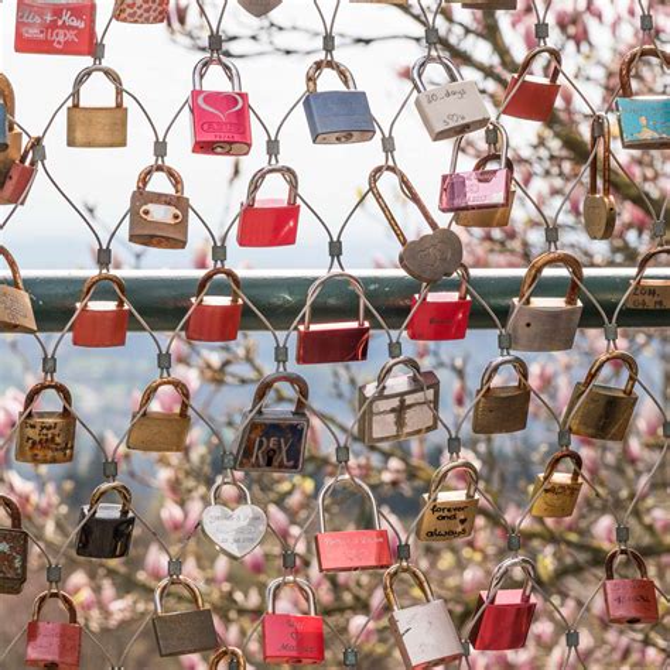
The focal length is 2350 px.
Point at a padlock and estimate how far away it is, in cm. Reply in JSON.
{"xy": [594, 198], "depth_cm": 159.9}
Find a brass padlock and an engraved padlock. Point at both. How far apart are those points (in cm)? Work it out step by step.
Brass padlock: at (604, 402), depth: about 161.8 cm
Engraved padlock: at (427, 246), depth: about 152.1 cm
Gap across the image: about 16.2 cm
Depth gap = 161.8 - 152.1 = 9.7 cm
Distance = sqrt(gap across the image^2 + depth gap^2) = sqrt(16.2^2 + 9.7^2) = 18.9 cm
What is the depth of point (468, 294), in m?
1.61
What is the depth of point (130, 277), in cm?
156.6
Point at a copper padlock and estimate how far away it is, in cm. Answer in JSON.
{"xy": [47, 428], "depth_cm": 153.3}
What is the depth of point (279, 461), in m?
1.55
